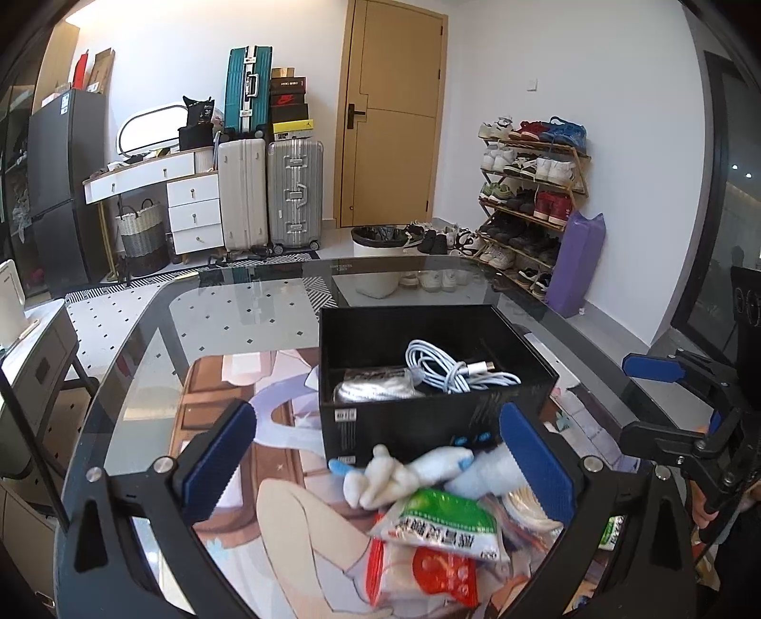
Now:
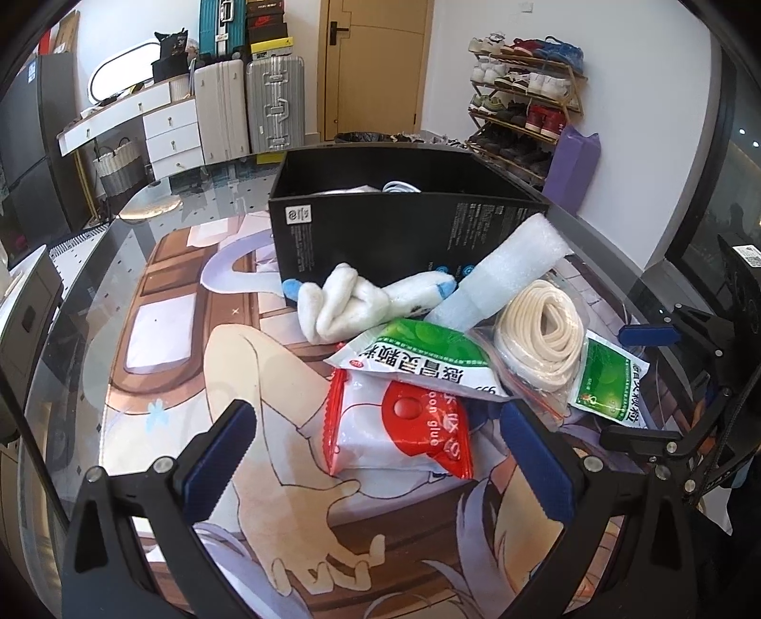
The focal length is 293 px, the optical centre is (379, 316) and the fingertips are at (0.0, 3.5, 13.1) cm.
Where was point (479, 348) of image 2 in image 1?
[488, 516]
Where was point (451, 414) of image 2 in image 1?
[463, 567]
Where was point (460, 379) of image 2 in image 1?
[471, 544]
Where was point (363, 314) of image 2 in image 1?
[398, 491]
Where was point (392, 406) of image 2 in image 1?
[420, 563]
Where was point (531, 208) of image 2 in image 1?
[544, 384]
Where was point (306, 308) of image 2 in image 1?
[352, 489]
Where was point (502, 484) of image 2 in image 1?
[500, 604]
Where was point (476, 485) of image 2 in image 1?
[480, 605]
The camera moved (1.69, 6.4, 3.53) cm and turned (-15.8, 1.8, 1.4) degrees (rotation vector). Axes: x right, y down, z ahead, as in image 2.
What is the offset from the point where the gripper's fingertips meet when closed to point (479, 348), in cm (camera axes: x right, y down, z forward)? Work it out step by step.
Match in image 1: (488, 516)
Lens distortion: too large to triangulate
Estimated depth ~ 14.5 cm
Right of the camera ~ 5.2 cm
Down from the camera ~ 1.7 cm
From the fingertips = (right, down, depth) - fingertips = (5.2, 1.7, 14.5) - (0.0, 3.5, 13.1) = (5.2, -1.8, 1.4) cm
Between the fingers? no
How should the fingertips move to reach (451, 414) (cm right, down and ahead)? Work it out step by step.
Match in image 1: (463, 567)
Lens distortion: too large to triangulate
Estimated depth ~ 11.8 cm
Right of the camera ~ 3.1 cm
Down from the camera ~ 4.2 cm
From the fingertips = (right, down, depth) - fingertips = (3.1, 4.2, 11.8) - (0.0, 3.5, 13.1) = (3.1, 0.7, -1.3) cm
Between the fingers? maybe
